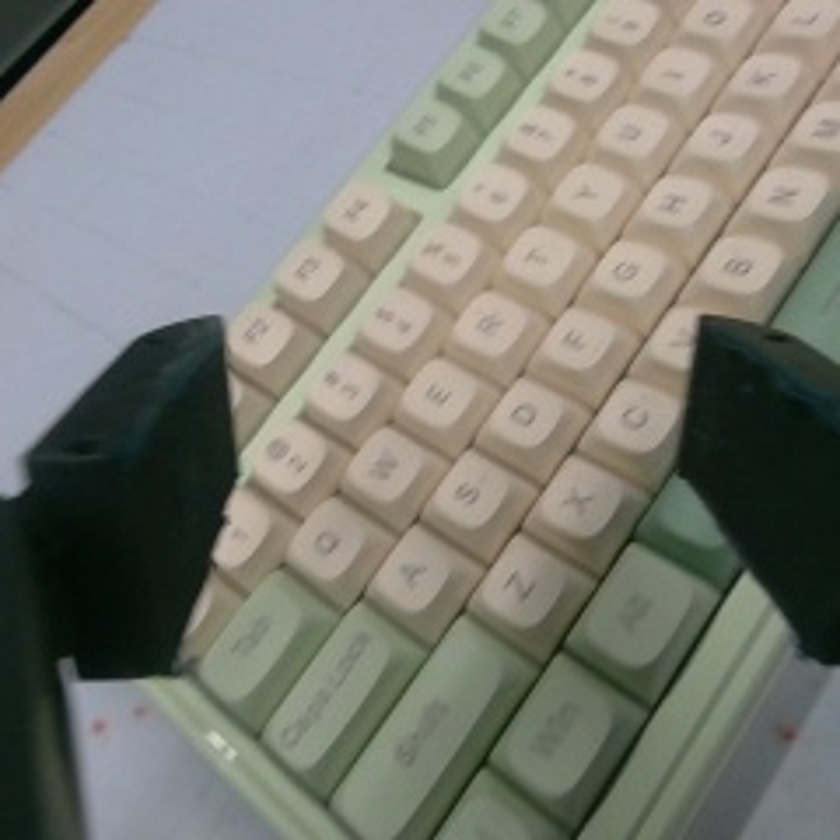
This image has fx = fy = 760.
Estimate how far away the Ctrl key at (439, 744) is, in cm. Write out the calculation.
Real size: about 1.6 cm
Edge pixels: (393, 712), (474, 768)
Size in the image = sqrt((474 - 393)^2 + (768 - 712)^2) = 98 px
Distance from the camera = focal length * real size / size in the image = 760 * 1.6 / 98 = 12.4 cm
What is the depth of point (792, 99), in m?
0.164
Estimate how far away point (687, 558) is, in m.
0.130
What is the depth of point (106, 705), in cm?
18.9
